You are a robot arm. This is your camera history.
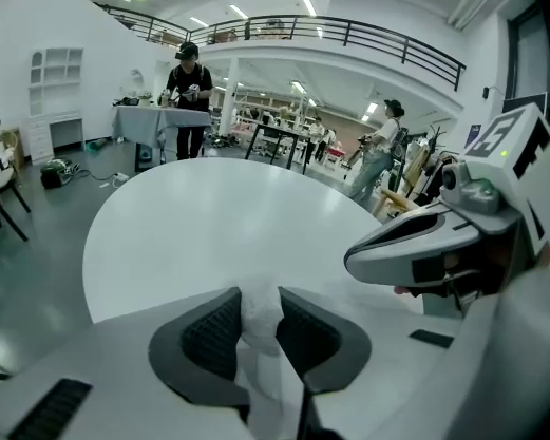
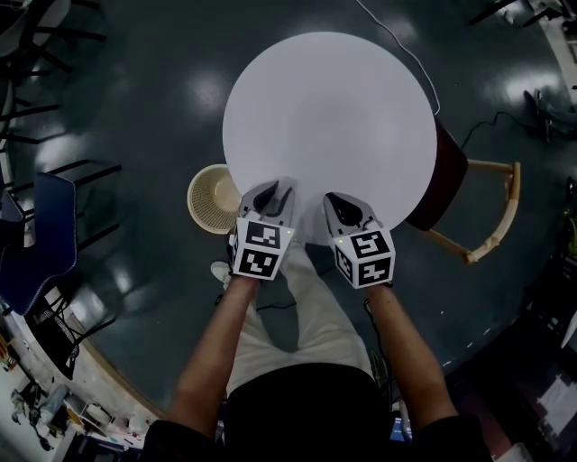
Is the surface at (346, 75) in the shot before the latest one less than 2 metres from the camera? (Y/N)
N
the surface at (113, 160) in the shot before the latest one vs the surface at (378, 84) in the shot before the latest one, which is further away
the surface at (378, 84) in the shot before the latest one
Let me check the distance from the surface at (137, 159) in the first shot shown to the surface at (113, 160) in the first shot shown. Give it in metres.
0.79 metres
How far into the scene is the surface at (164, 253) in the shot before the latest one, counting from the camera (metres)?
0.14 metres
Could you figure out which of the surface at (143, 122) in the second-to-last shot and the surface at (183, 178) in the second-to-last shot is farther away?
the surface at (143, 122) in the second-to-last shot
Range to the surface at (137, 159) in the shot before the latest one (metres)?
1.39 metres
